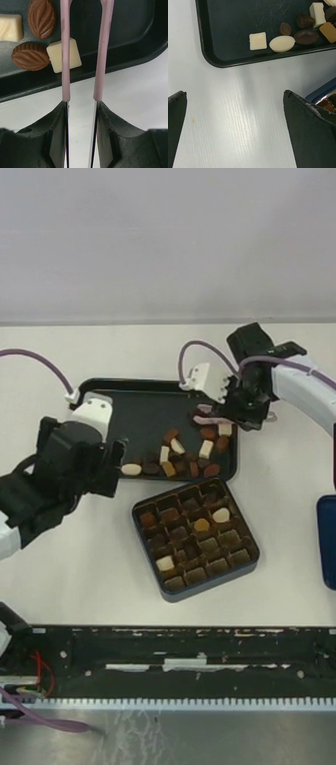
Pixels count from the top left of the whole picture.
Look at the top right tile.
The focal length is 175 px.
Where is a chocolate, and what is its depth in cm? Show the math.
Location: (282, 44)
Edge pixels: (270, 47), (294, 40)
Span in pixels = √((294 − 270)² + (47 − 40)²) = 25 px
Physical span ≈ 4.0 cm
Distance = focal length × physical span / span in pixels = 175 × 4.0 / 25 = 28.0 cm
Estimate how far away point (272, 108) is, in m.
0.291
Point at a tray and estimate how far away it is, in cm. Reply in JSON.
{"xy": [236, 15], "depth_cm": 31.5}
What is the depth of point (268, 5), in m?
0.305
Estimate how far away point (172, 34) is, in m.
0.338
